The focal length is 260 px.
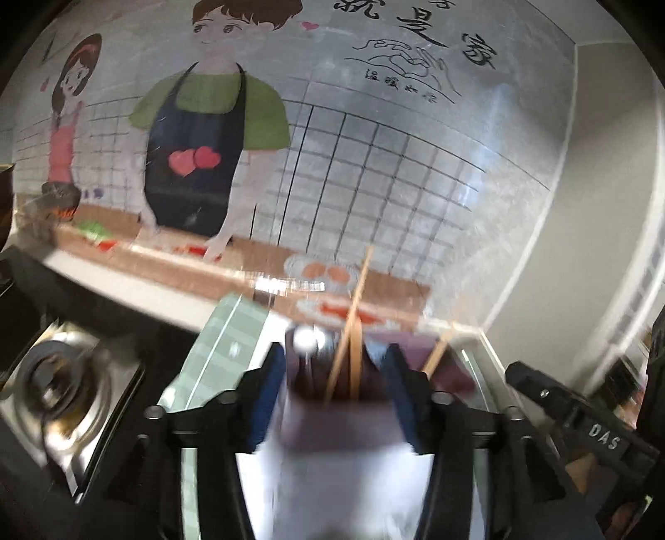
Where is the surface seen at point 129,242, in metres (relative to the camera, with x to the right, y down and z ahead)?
(-0.356, -0.067, 0.337)

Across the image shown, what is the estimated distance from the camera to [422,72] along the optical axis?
22.4 cm

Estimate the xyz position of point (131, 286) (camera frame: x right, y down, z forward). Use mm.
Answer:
(-344, 9, 335)

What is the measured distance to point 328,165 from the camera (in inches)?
11.49

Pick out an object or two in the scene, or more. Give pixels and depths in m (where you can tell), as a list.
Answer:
- cartoon couple cooking (195, 137): 0.266 m
- pale green striped mat (224, 340): 0.299 m
- steel gas burner (54, 382)

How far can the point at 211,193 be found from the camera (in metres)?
0.307

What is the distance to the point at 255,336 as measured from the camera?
0.334 m

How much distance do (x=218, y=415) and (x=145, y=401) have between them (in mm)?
229

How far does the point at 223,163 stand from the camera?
28.7 centimetres

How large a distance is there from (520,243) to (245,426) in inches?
17.20

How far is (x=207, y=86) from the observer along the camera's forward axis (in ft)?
0.756

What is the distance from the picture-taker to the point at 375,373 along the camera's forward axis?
212 millimetres

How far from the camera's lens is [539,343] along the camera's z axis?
27.7cm

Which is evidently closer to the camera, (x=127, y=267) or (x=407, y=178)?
(x=407, y=178)

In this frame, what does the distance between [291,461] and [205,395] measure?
0.378 feet

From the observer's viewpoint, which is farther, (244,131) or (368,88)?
(244,131)

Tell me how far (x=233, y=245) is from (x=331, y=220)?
0.144 m

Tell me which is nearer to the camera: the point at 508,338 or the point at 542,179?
the point at 542,179
